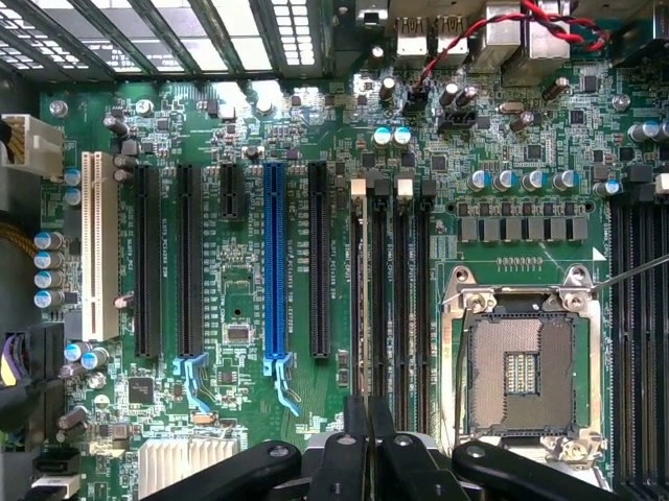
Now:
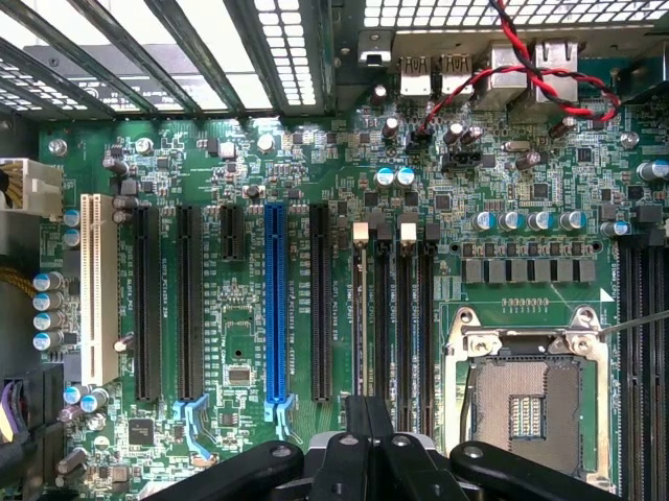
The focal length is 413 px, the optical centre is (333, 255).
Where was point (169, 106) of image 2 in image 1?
[170, 68]
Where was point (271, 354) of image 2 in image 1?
[270, 312]
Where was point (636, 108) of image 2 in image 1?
[627, 71]
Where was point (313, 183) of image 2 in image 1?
[311, 144]
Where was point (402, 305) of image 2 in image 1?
[399, 263]
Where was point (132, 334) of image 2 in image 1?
[132, 293]
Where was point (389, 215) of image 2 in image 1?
[386, 175]
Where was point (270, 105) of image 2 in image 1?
[269, 66]
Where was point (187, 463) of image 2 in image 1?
[187, 422]
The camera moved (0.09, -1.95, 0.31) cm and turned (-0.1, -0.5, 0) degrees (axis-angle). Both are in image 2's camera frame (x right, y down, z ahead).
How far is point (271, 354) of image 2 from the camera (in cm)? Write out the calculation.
Same point in image 1: (270, 312)
Lens distortion: small
Without the rotation = (270, 312) rotated by (0.1, 0.5, 0) degrees = (274, 311)
Shift in y = 311 - 354 = -43 px
Pixels from centre = 311 - 255 = 56 px
Depth = (focal length · move down - pixels from centre · move ahead) / shift = (413 · (-1.95) - 56 · 0.31) / (-43) = (-805.35 - 17.36) / (-43) = -822.71 / (-43) = 19.1 cm
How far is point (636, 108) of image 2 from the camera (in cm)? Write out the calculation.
Same point in image 1: (627, 71)
Lens distortion: small
Without the rotation = (627, 71) rotated by (0.1, 0.5, 0) degrees = (633, 69)
Shift in y = 69 - 108 = -39 px
Pixels from centre = 69 - 255 = -186 px
Depth = (focal length · move down - pixels from centre · move ahead) / shift = (413 · (-1.95) - (-186) · 0.31) / (-39) = (-805.35 - (-57.66)) / (-39) = -747.69 / (-39) = 19.2 cm
